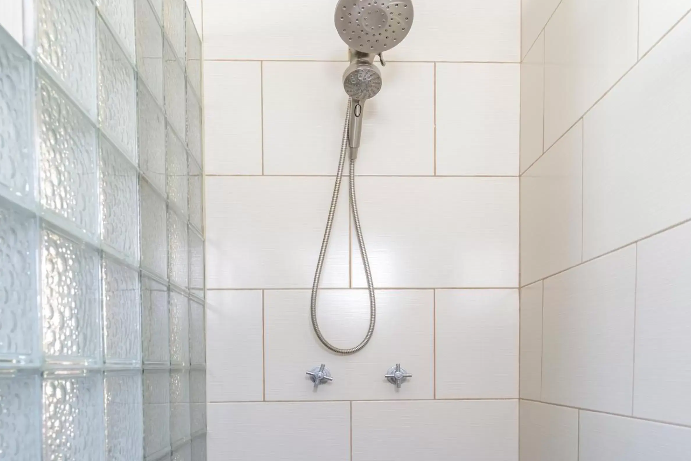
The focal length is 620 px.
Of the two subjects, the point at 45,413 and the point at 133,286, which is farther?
the point at 133,286

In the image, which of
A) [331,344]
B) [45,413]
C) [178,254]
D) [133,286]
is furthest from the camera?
[331,344]

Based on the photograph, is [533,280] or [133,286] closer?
[133,286]

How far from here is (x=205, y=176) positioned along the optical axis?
1608 mm

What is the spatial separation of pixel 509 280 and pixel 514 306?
7cm

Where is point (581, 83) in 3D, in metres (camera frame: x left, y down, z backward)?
(-0.46, -0.28, -1.20)

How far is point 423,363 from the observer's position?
5.23 feet

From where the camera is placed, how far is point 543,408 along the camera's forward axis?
1394mm

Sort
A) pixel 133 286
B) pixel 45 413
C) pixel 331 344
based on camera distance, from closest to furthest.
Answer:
pixel 45 413 → pixel 133 286 → pixel 331 344

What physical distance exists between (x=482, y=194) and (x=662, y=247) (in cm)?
78

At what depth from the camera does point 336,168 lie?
1.62m

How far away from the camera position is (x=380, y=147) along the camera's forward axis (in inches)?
64.2

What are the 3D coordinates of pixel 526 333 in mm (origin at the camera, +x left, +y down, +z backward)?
(-453, 257, -1544)

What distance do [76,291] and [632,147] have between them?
0.83 meters

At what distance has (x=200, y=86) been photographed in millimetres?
1616

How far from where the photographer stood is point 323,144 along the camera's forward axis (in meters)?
1.63

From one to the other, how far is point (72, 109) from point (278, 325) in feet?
3.03

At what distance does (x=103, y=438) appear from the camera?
84cm

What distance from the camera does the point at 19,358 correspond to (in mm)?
621

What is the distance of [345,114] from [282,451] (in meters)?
0.88

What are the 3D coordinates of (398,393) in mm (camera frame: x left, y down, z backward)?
(-135, 416, -1581)

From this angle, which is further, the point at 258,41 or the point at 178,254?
the point at 258,41

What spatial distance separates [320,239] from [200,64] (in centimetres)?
54
